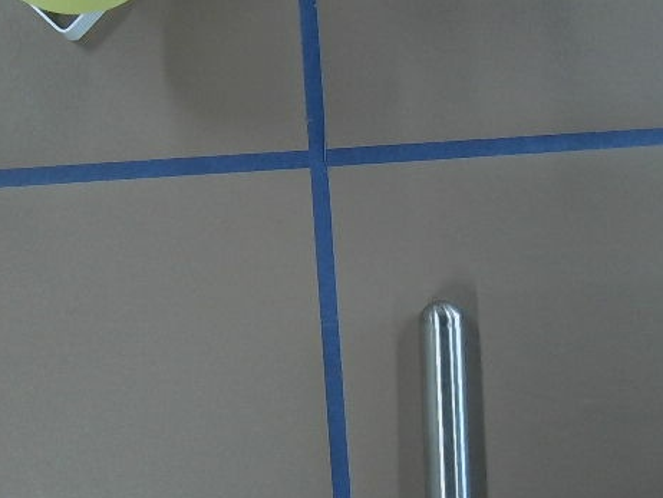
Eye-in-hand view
lens-to-point (320,396) distance (cm) = 37.0
camera depth of point (616,391) (cm) = 37.0
point (649,408) depth (cm) = 37.0
point (401,340) range from camera (cm) = 37.0
point (567,256) camera depth (cm) = 37.1
